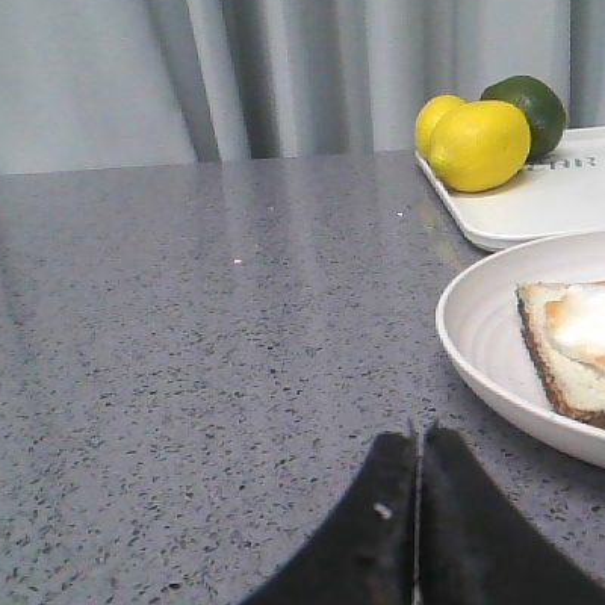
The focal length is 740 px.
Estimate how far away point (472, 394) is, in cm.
29.1
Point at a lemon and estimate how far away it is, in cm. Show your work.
Position in the image: (480, 142)
Edge pixels: (430, 145), (528, 145)
Size in pixels = 528 − 430 = 98 px
Physical size ≈ 7.1 cm
Depth = focal length × physical size ÷ size in pixels = 740 × 7.1 ÷ 98 = 53.6 cm
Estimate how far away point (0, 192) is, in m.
0.61
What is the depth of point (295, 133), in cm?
69.5
